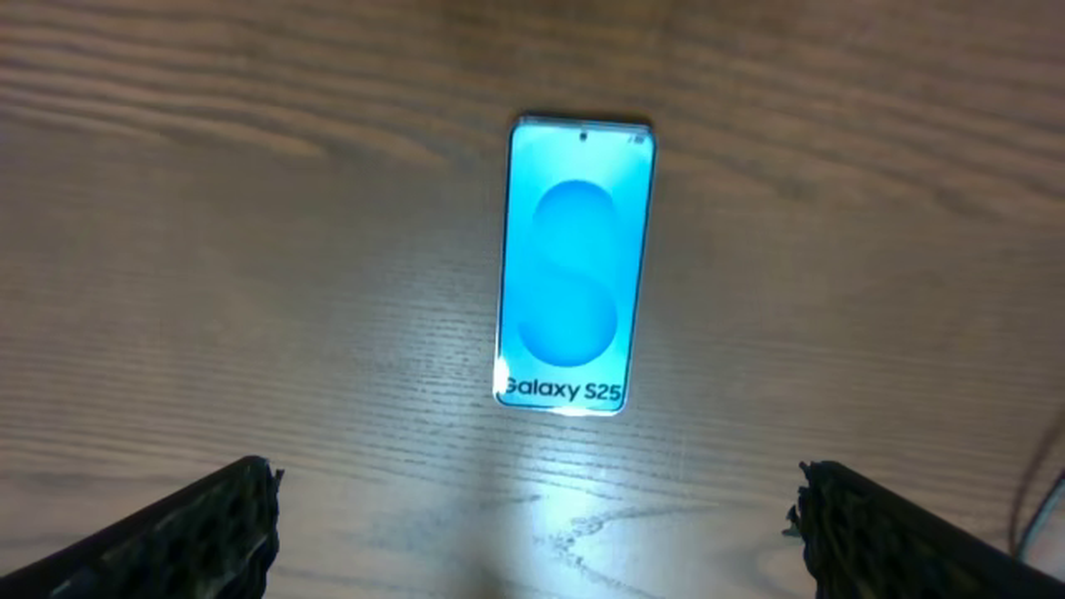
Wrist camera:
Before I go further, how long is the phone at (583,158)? ~14.8 centimetres
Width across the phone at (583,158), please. ~6.7 centimetres
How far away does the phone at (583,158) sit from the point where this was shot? ~25.2 centimetres
